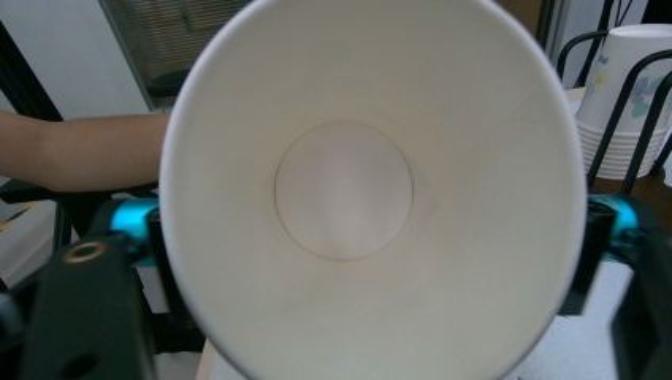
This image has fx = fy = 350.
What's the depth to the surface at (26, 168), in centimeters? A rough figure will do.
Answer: Approximately 37 cm
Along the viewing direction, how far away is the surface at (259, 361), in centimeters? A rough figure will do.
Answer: Approximately 6 cm
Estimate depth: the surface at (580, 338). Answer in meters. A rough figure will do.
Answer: Approximately 0.22 m
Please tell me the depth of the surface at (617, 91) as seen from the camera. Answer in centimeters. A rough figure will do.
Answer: Approximately 29 cm
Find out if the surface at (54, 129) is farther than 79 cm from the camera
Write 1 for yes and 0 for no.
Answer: 0
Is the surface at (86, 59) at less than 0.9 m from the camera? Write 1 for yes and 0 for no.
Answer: 0
